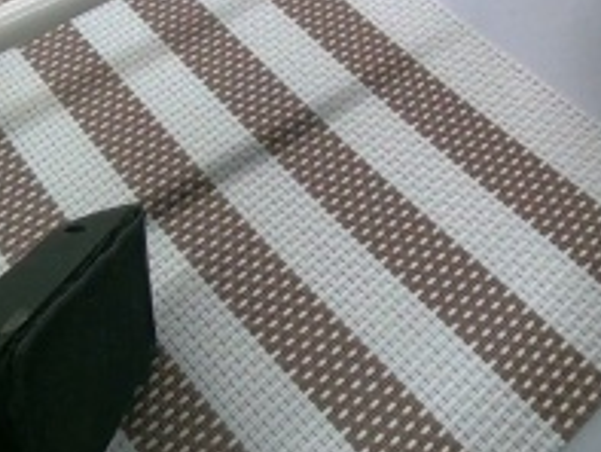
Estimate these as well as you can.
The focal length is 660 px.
Which sits further from the lens, point (120,22) or the white chopstick at (28,16)? point (120,22)
Say which is more distant from the camera: point (568,401) or point (224,53). point (224,53)
what is distance between the white chopstick at (28,16) and point (480,416)
Round it. Say it as you would aloud. eight centimetres
What's the depth to point (480,416)? Round it. Say it as you would aloud. nine centimetres
Please tell me the depth of point (504,196) as seen from the camera. Round it. Say it as you would aloud. eleven centimetres
Point (227,294): more than 23 centimetres from the lens or not? nope
Depth estimate for point (221,230), please. Round it. Say it as you would aloud. eleven centimetres
what is distance between point (224,53) and point (221,230)
Round it. Say it as you would aloud. four centimetres
